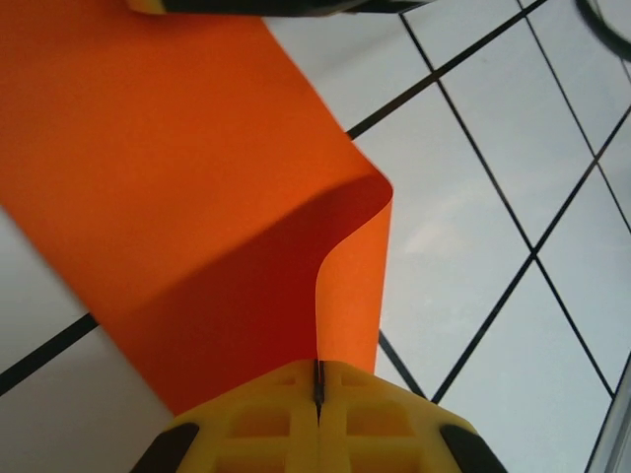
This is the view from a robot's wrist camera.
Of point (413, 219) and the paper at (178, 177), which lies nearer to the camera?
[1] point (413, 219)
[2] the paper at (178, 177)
[2]

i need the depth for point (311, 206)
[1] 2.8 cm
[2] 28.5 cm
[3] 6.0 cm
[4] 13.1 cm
[4]

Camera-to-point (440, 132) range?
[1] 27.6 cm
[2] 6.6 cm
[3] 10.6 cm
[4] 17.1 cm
[4]

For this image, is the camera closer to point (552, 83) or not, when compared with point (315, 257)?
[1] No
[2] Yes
[1]

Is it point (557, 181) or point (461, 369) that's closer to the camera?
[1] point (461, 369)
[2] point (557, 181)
[1]

